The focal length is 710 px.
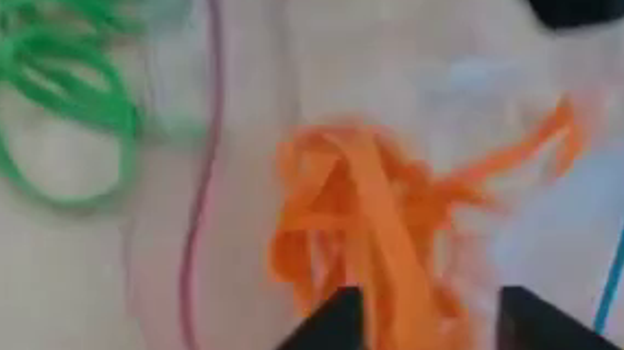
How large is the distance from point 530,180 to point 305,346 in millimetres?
204

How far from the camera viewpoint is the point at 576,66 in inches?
11.75

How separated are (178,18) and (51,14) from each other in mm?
44

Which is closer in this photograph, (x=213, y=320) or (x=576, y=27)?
(x=576, y=27)

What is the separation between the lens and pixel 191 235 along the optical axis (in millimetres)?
235

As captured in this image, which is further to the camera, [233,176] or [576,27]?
[233,176]

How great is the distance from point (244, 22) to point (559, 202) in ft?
0.458

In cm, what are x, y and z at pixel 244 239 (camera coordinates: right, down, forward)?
(-2.2, 2.1, 23.7)

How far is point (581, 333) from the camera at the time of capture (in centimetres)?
8.5

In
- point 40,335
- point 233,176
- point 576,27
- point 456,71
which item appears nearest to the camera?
point 576,27

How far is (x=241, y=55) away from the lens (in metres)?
0.273

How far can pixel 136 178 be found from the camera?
0.241 meters

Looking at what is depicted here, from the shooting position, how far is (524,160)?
271 millimetres

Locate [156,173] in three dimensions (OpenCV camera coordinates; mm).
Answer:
(-51, 0, 243)

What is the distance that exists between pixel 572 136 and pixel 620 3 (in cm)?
19.7

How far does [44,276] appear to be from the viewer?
0.726 feet

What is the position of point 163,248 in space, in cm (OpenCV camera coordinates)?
(-4.7, 2.4, 23.1)

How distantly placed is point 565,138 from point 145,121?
162mm

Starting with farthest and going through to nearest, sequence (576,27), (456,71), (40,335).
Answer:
1. (456,71)
2. (40,335)
3. (576,27)

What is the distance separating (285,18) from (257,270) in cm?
10.6

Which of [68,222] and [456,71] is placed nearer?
[68,222]

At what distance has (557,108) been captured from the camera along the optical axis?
0.938 ft

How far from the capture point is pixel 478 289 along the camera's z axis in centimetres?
24.1
